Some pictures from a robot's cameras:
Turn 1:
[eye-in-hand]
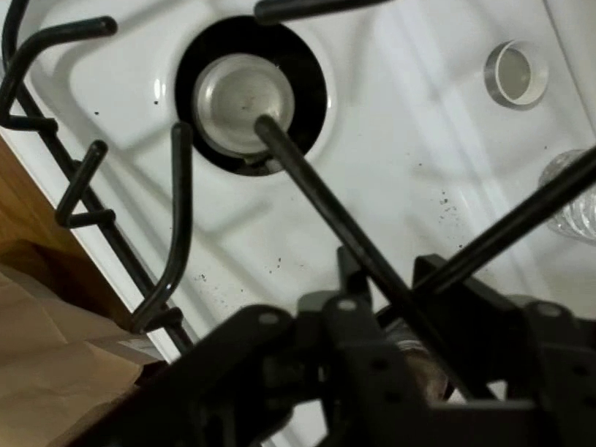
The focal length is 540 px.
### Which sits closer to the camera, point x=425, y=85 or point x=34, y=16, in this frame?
point x=34, y=16

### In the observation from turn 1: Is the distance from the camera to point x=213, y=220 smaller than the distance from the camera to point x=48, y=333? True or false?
true

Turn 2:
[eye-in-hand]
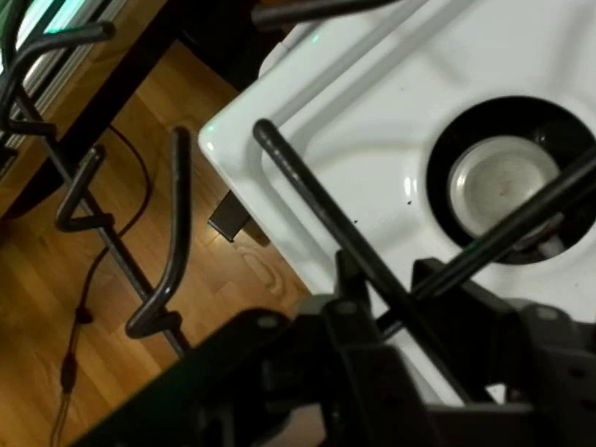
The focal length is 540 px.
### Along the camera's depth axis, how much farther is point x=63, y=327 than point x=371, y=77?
1.088 m

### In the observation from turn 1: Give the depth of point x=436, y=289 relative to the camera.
0.148 m

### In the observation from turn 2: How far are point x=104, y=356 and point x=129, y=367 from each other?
0.078 m

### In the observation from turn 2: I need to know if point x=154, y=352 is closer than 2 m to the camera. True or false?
true

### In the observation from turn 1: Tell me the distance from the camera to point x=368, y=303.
0.131 m

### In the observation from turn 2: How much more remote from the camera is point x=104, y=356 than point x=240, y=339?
1.286 m

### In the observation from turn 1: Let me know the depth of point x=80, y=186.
0.298 m

